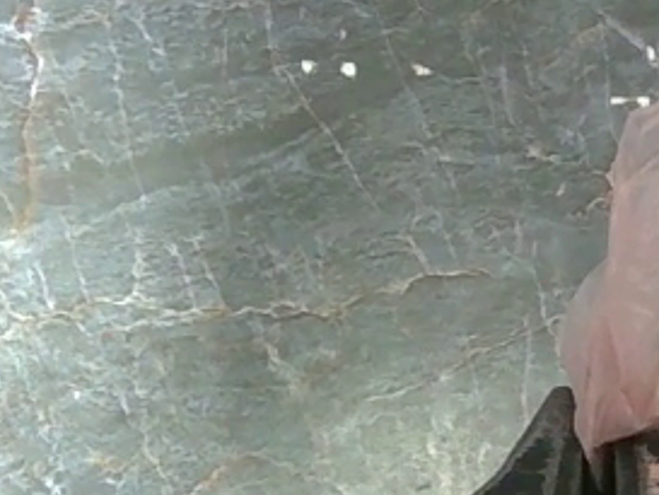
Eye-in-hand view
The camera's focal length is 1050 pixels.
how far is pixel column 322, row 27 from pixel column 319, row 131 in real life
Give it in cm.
Around 1.9 centimetres.

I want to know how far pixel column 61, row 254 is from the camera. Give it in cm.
Somewhere near 19.6 centimetres.

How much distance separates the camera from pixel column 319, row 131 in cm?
I'd estimate 20.0 centimetres.

